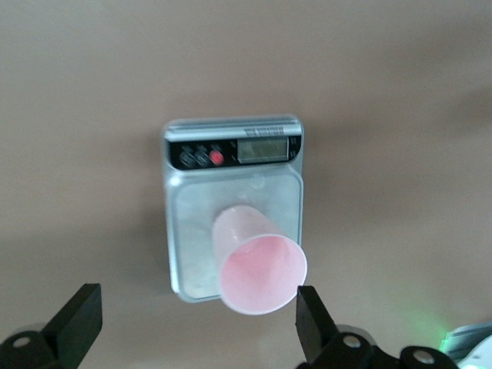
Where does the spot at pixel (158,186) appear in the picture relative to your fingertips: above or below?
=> Above.
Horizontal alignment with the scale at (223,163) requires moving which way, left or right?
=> Right.
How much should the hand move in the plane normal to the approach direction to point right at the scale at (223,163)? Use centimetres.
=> Right: 1.2 centimetres / up: 5.1 centimetres.
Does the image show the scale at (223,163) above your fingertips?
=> Yes.
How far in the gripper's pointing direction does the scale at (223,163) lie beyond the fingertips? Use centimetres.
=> 17.3 centimetres.
